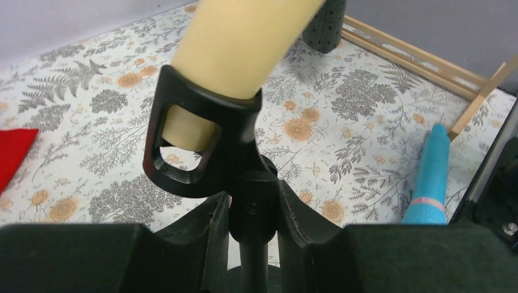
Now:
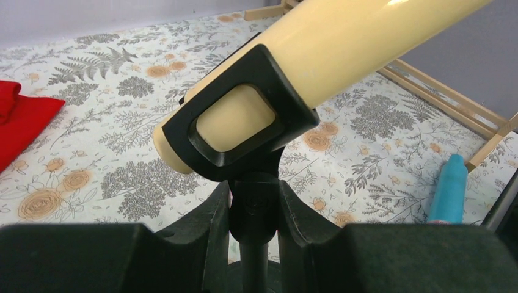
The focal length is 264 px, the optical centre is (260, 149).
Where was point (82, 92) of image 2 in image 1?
[55, 115]
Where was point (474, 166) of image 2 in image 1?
[457, 133]
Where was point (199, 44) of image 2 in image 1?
[168, 42]
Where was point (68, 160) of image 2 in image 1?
[51, 191]
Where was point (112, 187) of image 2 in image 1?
[99, 211]
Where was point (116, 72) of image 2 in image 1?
[86, 88]
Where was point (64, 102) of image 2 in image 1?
[38, 130]
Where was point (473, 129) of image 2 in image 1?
[455, 92]
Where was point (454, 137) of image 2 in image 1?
[436, 104]
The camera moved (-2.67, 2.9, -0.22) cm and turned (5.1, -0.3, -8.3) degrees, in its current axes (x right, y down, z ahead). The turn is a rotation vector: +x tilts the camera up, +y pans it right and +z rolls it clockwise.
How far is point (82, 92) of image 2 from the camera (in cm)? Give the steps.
Same point in image 1: (55, 115)
Lens distortion: small
Corrected for the turn = (55, 115) rotated by (-5.1, 0.3, 8.3) degrees = (65, 110)
Disparity in y = 110 - 92 = 18 px
Pixels from centre = 110 - 149 = -39 px
Depth = (focal length * move down - pixels from centre * move ahead) / disparity = (264 * 2.9 - (-39) * (-0.22)) / 18 = (765.6 - 8.58) / 18 = 757.02 / 18 = 42.1 cm
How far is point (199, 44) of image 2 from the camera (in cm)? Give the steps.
Same point in image 1: (168, 42)
Lens distortion: small
Corrected for the turn = (168, 42) rotated by (-5.1, 0.3, 8.3) degrees = (187, 57)
Disparity in y = 57 - 44 = 13 px
Pixels from centre = 57 - 149 = -92 px
Depth = (focal length * move down - pixels from centre * move ahead) / disparity = (264 * 2.9 - (-92) * (-0.22)) / 13 = (765.6 - 20.24) / 13 = 745.36 / 13 = 57.3 cm
